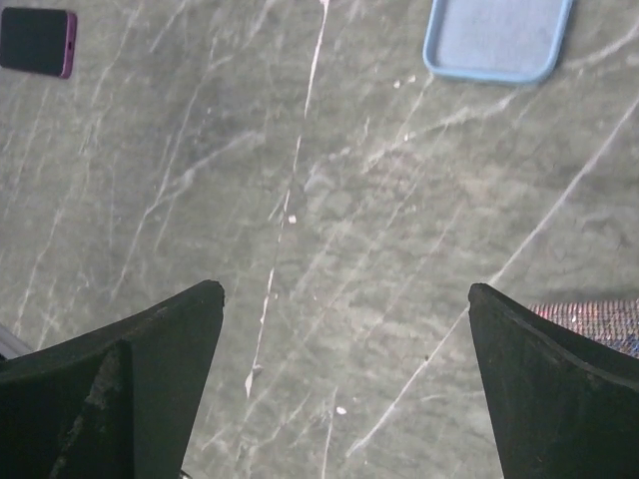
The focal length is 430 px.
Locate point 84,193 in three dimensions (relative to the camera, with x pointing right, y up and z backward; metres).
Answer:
(-0.250, 0.050, -0.487)

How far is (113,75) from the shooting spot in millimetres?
451

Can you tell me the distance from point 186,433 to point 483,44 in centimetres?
24.4

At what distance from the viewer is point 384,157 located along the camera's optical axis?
28.3 cm

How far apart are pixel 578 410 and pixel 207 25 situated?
0.396 meters

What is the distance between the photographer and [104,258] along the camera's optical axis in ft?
1.535

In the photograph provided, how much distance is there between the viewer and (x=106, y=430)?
8.8 cm

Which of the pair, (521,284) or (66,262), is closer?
(521,284)

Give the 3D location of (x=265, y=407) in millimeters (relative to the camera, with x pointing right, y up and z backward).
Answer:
(-42, -133, -349)

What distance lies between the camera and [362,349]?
29.7 cm

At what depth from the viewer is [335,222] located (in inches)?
12.05

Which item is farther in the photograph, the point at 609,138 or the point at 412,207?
the point at 412,207

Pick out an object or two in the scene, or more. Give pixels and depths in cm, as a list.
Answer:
- case (35, 43): 52.0 cm

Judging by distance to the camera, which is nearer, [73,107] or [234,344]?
[234,344]

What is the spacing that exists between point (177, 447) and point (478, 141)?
0.217m

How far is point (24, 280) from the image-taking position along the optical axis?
0.568 m

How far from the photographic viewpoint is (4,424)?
0.212ft

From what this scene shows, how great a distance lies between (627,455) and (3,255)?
2.314 ft
